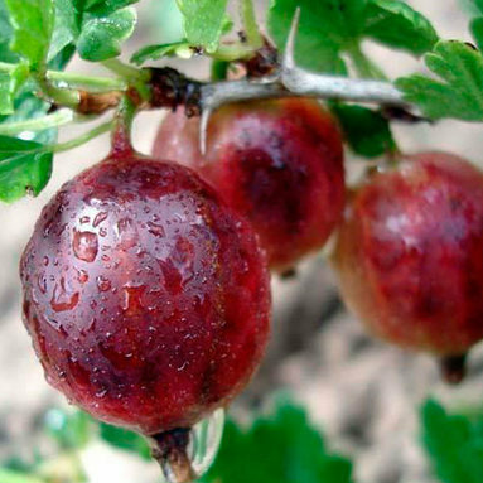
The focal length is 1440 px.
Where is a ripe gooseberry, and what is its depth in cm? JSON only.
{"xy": [146, 299], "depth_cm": 10.9}
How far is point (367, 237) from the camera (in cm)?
13.5
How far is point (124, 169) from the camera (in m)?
0.11
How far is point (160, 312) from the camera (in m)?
0.11
